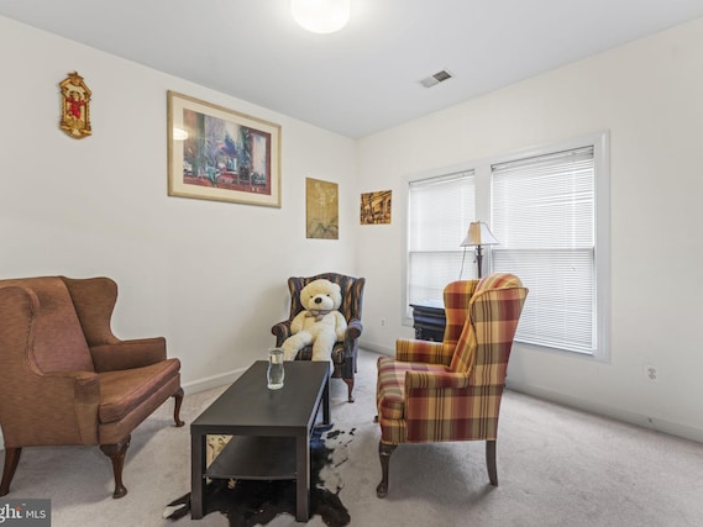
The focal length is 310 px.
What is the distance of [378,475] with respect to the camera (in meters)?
1.74

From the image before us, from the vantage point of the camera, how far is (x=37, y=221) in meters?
2.25

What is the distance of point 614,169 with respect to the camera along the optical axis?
7.71ft

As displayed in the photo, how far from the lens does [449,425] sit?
1.61 meters

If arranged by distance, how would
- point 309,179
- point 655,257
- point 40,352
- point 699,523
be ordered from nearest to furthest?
point 699,523, point 40,352, point 655,257, point 309,179

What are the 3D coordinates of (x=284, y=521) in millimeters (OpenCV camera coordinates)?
(-302, 1179, 1442)

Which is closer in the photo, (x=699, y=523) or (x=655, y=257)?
(x=699, y=523)

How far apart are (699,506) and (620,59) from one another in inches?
113

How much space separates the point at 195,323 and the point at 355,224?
2342 mm

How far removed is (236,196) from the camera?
10.5 ft

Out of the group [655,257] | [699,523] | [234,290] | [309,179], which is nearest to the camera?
[699,523]

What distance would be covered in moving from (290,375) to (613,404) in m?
2.44

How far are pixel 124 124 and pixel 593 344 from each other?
419cm

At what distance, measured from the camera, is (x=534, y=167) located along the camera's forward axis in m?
2.80

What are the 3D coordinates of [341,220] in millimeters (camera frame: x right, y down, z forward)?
(-124, -580, 4217)

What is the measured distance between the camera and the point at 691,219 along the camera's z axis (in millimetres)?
2048

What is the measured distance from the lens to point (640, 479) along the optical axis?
1673mm

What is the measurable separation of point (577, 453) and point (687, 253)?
154cm

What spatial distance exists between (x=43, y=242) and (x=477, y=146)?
3690 millimetres

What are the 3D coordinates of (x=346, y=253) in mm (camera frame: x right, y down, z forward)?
(-59, -135, 4289)

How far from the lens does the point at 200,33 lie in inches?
89.7

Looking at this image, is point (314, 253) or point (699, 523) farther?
point (314, 253)

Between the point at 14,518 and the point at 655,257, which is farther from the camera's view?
the point at 655,257
